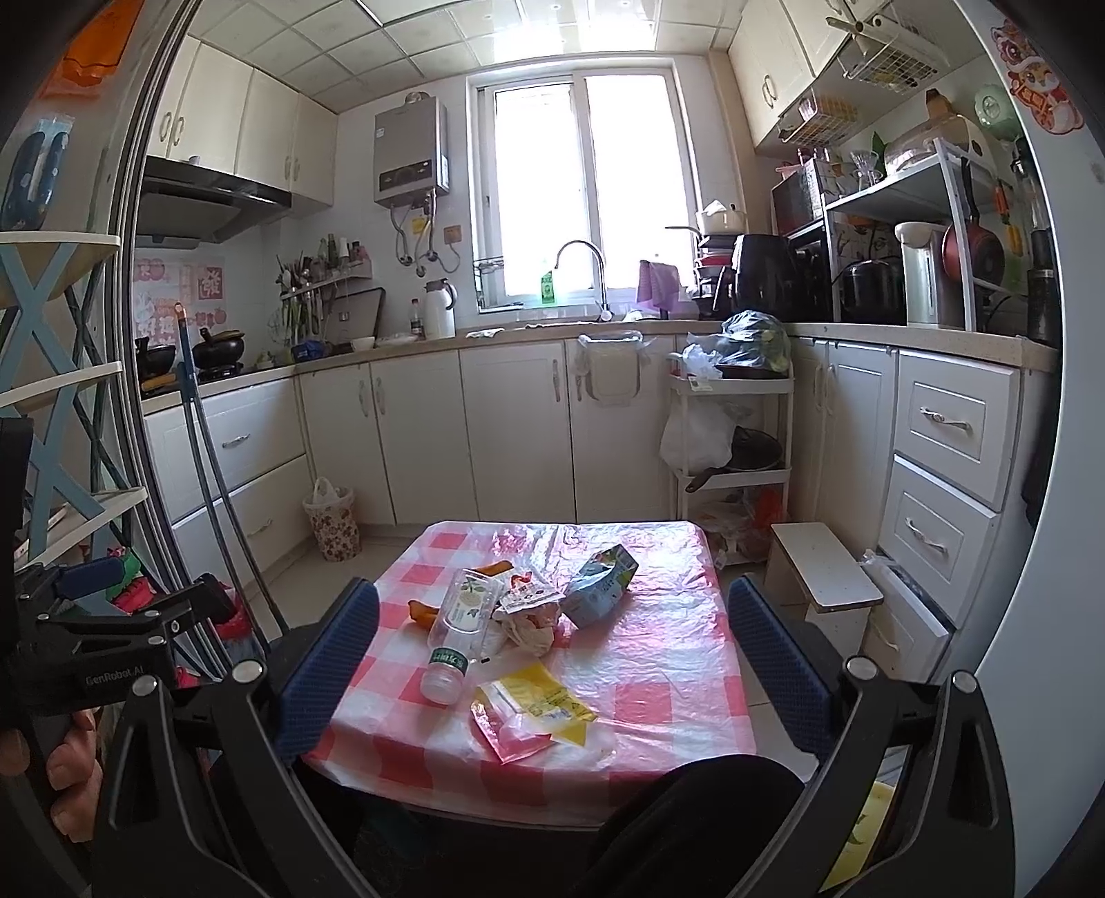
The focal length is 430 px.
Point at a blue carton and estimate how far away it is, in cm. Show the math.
Pixel: (599, 584)
Edges: (580, 567), (618, 605)
Size in pixels = √((618 − 580)² + (605 − 567)²) = 54 px
Real size ≈ 6.8 cm
Distance from the camera = focal length × real size / size in pixels = 430 × 6.8 / 54 = 54.1 cm
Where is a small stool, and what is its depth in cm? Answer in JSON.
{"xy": [822, 567], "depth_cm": 79.1}
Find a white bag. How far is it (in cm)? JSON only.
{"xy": [329, 497], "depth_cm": 150.5}
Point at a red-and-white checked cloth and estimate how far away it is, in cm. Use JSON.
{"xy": [664, 691], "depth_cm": 37.0}
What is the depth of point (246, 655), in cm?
75.2
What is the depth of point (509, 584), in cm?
53.8
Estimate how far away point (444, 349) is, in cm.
144.4
